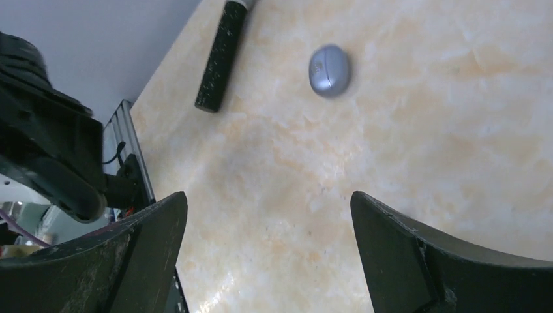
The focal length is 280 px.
Estimate the camera's range to the point at (260, 142).
Options: 0.397 metres | 0.189 metres
0.397 metres
Report the depth value at the point at (439, 90).
Options: 0.129 metres | 0.063 metres | 0.268 metres
0.268 metres
Okay, the point at (75, 37) versus the point at (488, 39): which one's closer to the camera?
Options: the point at (75, 37) | the point at (488, 39)
the point at (488, 39)
Which of the point at (38, 26) and the point at (87, 117) is at the front, depth-wise?
Options: the point at (38, 26) | the point at (87, 117)
the point at (87, 117)
